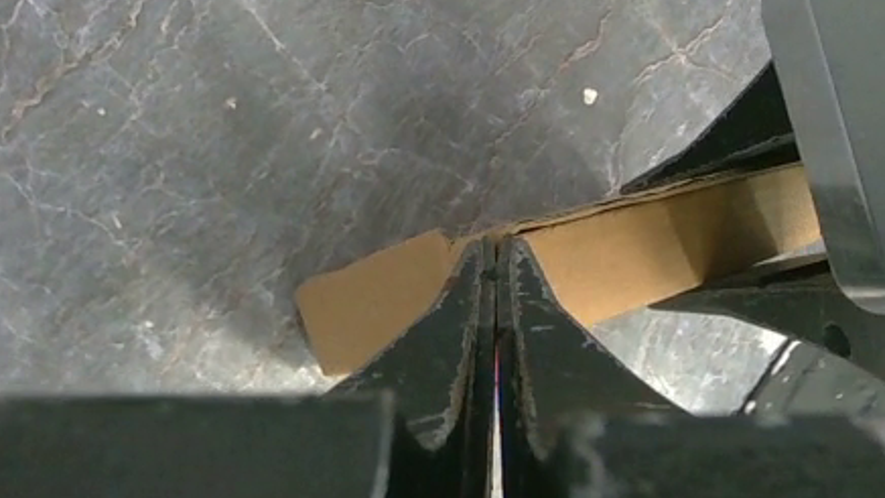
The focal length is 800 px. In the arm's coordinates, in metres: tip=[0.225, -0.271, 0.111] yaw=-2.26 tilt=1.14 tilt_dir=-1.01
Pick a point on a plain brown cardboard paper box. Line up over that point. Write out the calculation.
Plain brown cardboard paper box: at (628, 253)
Spot straight below the gripper: (495, 262)
Offset right in the image ≈ 0.046 m
Offset up in the image ≈ 0.004 m
Image right, in the arm's axes = (cos(yaw), sin(yaw)) = (cos(-2.26), sin(-2.26)) = (-0.636, -0.772)
Image up, in the arm's axes = (-sin(yaw), cos(yaw)) = (0.772, -0.636)
Move = offset right * image right + offset up * image up = 0.046 * (-0.636, -0.772) + 0.004 * (0.772, -0.636) = (-0.026, -0.038) m
New position = tip + move = (0.225, -0.271) + (-0.026, -0.038) = (0.199, -0.309) m
Distance to move = sqrt((-0.026)^2 + (-0.038)^2) = 0.046 m
Lined up already (within 0.02 m)? 0.046 >= 0.02, so no
